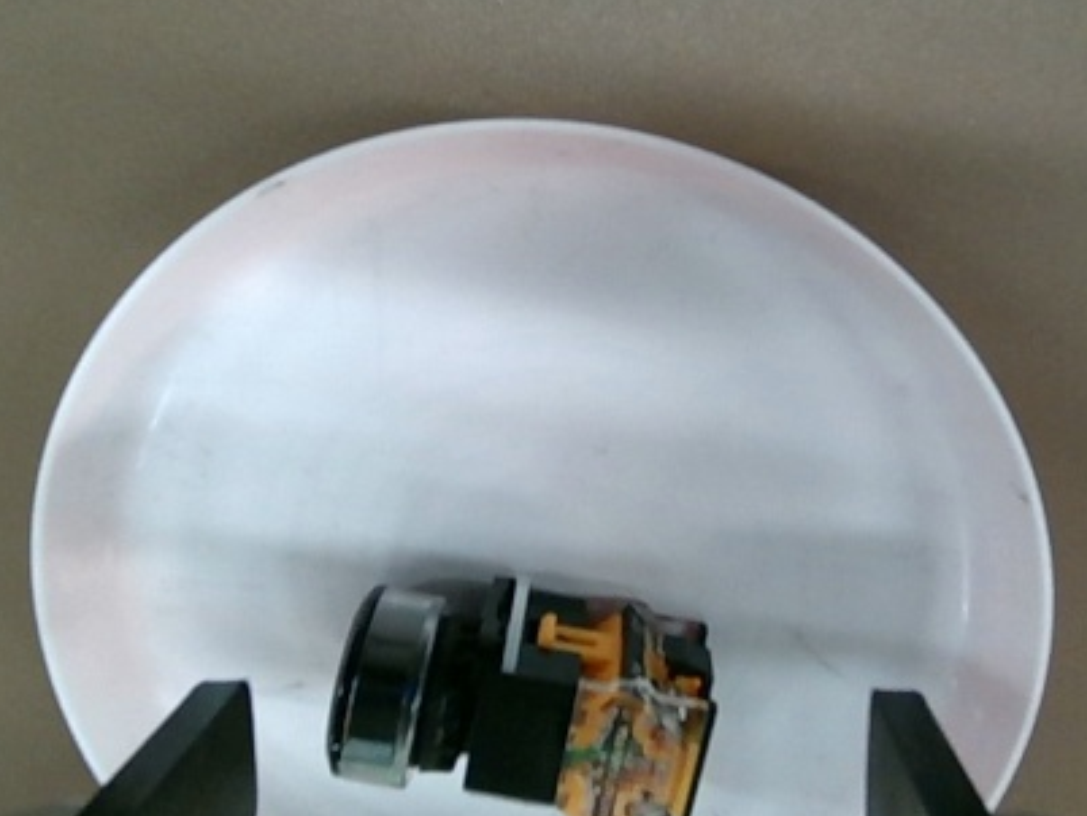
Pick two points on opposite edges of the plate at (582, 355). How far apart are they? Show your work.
Real span ≈ 17.9 cm
Edge pixels: (33, 548), (1045, 548)
Span in the image = 1045 - 33 = 1012 px
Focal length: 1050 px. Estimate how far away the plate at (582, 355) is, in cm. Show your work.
Depth = focal length · real span / span in the image = 1050 · 17.9 / 1012 = 18.6 cm
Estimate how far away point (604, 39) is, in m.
0.180
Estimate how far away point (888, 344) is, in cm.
18.4
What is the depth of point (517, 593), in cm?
19.7
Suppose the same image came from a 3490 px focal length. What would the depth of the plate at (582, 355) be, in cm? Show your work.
Depth = focal length · real span / span in the image = 3490 · 17.9 / 1012 = 61.7 cm
